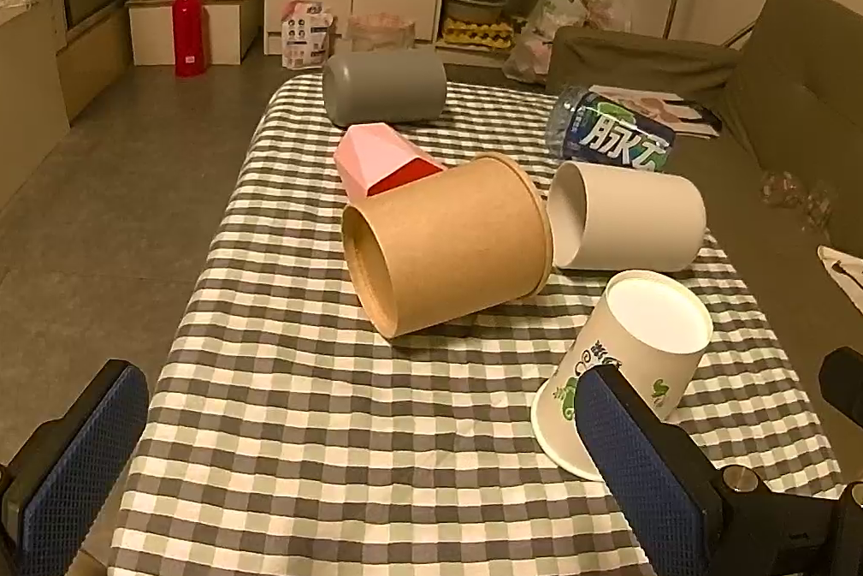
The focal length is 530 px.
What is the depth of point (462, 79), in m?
1.97
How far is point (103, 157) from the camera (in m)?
1.36
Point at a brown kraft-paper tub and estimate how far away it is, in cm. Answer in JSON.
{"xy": [452, 244], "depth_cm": 24.0}
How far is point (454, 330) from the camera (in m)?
0.28
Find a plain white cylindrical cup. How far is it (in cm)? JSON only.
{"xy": [614, 216], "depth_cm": 29.1}
